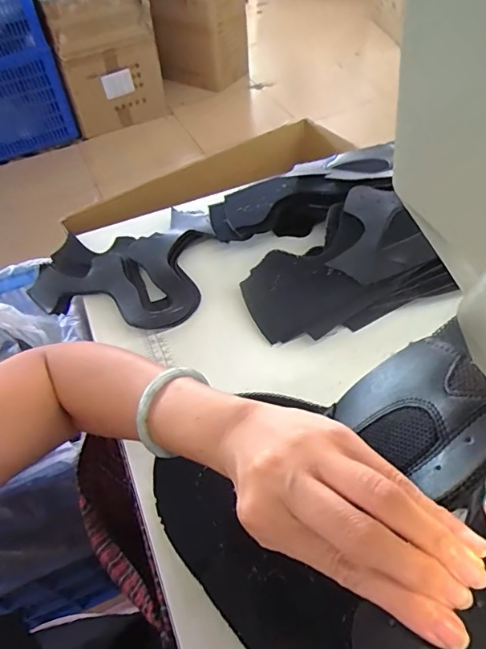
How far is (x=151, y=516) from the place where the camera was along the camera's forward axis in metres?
0.40

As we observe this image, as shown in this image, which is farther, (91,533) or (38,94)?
(38,94)

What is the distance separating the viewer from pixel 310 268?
0.52 metres

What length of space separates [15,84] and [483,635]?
2.63 meters

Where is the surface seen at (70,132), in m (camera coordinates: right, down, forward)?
(-0.912, -1.019, 2.580)

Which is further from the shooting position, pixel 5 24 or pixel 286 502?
pixel 5 24

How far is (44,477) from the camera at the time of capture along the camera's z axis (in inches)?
24.67

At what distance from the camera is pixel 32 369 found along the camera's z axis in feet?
1.26

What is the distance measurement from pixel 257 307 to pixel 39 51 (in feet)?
7.06

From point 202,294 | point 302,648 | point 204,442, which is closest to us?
point 204,442

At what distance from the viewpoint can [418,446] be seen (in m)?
0.24

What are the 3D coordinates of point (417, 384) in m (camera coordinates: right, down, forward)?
(0.090, 0.031, 0.252)

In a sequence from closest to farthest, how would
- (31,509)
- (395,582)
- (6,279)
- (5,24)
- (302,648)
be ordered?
1. (395,582)
2. (302,648)
3. (31,509)
4. (6,279)
5. (5,24)

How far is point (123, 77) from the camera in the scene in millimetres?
2476

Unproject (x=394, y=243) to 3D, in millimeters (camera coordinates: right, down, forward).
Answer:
(157, -83, 503)

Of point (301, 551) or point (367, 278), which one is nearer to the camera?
point (301, 551)

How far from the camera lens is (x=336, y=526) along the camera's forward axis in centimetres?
17.9

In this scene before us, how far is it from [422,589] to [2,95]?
262.5cm

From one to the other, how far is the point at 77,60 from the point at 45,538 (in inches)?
88.03

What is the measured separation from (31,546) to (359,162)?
0.74 meters

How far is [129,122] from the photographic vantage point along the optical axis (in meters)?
2.71

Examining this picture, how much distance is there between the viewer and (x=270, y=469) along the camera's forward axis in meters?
0.20

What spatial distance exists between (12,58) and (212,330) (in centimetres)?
219.8
